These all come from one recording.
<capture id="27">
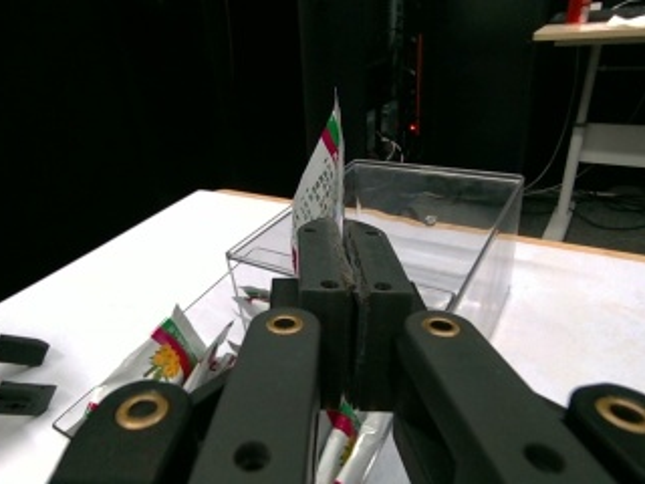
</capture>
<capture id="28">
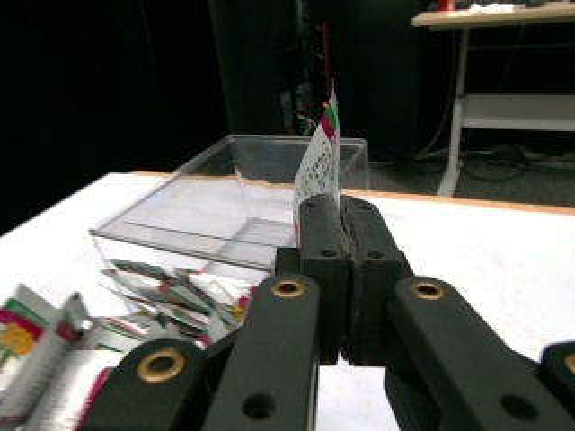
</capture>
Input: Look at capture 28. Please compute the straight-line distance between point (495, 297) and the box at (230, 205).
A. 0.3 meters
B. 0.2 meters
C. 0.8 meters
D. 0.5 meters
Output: A
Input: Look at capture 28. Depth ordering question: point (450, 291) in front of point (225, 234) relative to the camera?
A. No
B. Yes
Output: B
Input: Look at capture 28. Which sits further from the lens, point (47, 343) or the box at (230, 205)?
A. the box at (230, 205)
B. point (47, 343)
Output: A
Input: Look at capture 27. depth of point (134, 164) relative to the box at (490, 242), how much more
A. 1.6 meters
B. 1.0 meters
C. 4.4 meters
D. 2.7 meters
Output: B
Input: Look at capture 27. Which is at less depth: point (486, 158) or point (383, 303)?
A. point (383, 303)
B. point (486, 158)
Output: A
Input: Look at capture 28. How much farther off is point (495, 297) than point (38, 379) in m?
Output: 0.1 meters
